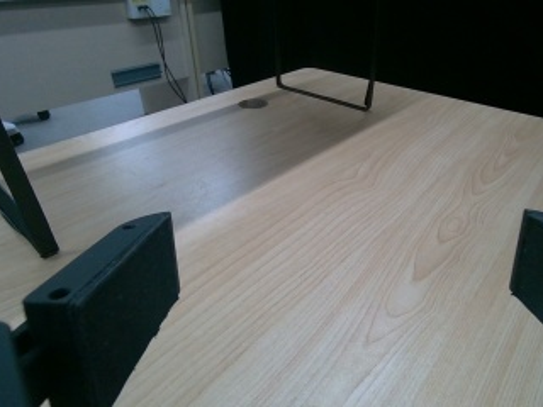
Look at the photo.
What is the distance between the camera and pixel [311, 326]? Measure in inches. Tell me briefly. From the viewpoint of this photo, pixel [311, 326] is 11.8 in away.
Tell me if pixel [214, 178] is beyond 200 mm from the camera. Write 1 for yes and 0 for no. 1
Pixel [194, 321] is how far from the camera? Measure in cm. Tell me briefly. The estimated depth of pixel [194, 321] from the camera is 30.9 cm.
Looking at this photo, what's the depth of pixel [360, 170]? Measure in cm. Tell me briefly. From where the picture was taken, pixel [360, 170] is about 51.9 cm away.
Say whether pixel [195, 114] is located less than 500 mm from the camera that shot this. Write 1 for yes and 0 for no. 0
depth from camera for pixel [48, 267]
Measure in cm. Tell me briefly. Pixel [48, 267] has a depth from the camera of 37.2 cm.
